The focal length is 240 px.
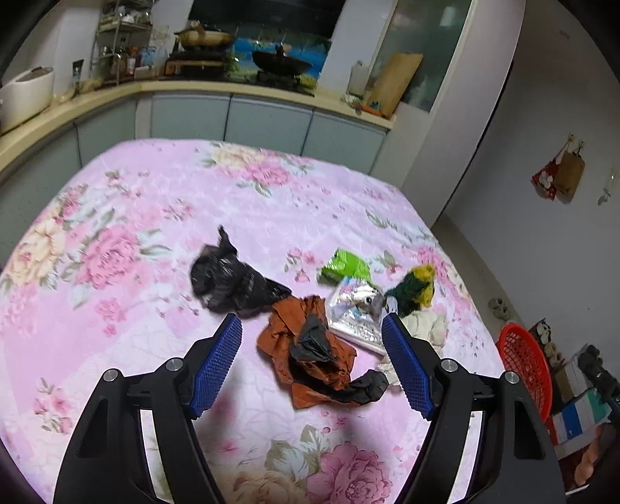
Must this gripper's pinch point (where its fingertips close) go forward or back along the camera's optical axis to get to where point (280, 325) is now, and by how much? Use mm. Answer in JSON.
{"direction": "forward", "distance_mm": 26}

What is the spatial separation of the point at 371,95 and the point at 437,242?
44.60 inches

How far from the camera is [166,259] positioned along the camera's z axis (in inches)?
7.96

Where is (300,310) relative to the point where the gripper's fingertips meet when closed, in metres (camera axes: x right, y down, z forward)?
(-0.006, 0.002, 0.033)

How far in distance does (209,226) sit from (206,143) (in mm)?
250

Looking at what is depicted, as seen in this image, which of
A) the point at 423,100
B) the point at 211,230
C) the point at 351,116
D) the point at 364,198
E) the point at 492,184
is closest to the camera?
the point at 211,230

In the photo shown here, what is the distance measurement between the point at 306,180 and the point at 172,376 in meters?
0.372

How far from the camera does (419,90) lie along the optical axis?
0.786 meters

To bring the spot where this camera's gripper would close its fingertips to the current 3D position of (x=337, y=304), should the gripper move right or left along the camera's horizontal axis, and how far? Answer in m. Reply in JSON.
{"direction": "right", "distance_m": 0.024}

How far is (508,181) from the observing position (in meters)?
1.461

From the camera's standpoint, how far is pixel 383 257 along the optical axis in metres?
0.294

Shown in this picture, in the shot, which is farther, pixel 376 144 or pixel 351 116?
pixel 376 144

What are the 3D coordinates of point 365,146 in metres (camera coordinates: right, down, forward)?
(0.275, -0.541, 1.056)

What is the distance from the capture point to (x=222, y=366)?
88 millimetres

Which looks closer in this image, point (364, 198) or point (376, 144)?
point (364, 198)

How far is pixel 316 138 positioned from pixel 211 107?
491mm

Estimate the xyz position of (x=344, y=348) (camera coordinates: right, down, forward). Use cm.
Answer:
(2.5, 6.5, 16.2)

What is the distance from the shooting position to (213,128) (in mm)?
860

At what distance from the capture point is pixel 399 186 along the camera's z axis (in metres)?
0.957

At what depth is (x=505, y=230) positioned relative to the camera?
1538 mm

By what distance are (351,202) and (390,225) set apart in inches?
2.86

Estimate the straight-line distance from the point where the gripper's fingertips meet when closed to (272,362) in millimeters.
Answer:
65

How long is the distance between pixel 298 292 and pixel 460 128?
101.5 cm

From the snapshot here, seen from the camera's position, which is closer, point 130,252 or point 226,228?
point 130,252

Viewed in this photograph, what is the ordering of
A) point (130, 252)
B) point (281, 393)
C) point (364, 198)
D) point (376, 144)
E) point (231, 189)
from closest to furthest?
point (281, 393) < point (130, 252) < point (231, 189) < point (364, 198) < point (376, 144)

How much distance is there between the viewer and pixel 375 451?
0.130 m

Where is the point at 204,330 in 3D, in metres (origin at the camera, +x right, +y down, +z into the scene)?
(-0.083, 0.058, 0.169)
